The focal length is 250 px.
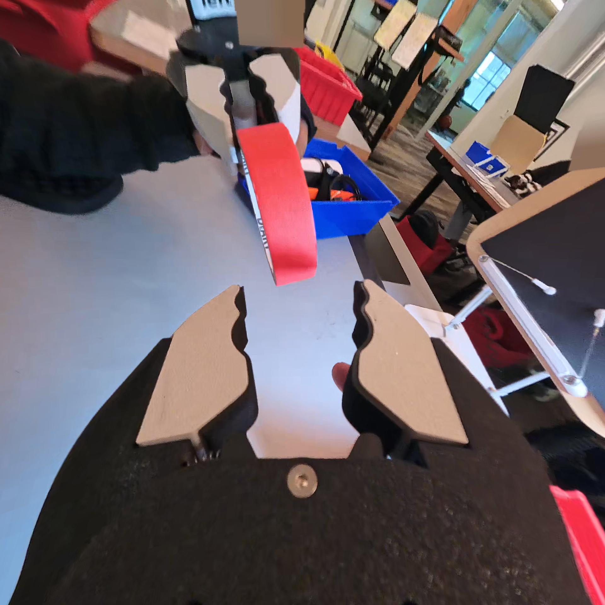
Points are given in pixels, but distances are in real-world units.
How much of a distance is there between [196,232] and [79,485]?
396 mm

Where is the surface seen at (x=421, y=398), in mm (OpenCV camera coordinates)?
(32, 26, 69)

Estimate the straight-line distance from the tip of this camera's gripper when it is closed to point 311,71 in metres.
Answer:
0.86

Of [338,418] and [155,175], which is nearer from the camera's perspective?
[338,418]

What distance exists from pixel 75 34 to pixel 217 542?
35.48 inches

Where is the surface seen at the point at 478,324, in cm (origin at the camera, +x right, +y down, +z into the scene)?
(108.6, 13.7, 156.6)

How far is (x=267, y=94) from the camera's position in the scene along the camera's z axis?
16.3cm

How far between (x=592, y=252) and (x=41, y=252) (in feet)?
2.18

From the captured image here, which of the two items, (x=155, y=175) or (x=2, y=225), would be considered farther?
(x=155, y=175)

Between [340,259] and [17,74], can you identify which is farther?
[340,259]

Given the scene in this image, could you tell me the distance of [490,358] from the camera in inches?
61.74

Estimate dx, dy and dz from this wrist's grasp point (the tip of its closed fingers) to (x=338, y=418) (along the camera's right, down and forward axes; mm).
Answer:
(46, 155, 176)

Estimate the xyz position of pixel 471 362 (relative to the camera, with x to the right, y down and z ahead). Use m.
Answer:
(0.326, 0.115, 0.490)

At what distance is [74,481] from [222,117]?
179 mm

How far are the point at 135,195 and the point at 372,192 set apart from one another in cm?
47.9

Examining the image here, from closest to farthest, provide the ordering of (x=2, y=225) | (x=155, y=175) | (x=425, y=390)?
(x=425, y=390) < (x=2, y=225) < (x=155, y=175)

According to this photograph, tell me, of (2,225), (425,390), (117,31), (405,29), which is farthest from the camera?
(405,29)

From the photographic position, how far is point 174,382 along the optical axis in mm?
74

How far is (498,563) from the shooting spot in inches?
1.57

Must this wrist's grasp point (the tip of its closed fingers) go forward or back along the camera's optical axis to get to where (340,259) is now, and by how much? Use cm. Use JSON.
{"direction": "forward", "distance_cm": 37.4}

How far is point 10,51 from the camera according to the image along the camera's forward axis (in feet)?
0.82

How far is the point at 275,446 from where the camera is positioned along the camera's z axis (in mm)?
272

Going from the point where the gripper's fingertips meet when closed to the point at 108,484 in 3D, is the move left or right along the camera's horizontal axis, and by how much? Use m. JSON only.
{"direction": "left", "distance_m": 0.039}

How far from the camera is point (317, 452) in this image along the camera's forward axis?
0.29 metres

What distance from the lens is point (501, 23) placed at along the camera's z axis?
3.87 meters

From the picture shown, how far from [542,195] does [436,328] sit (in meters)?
0.27

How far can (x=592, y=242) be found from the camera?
325 millimetres
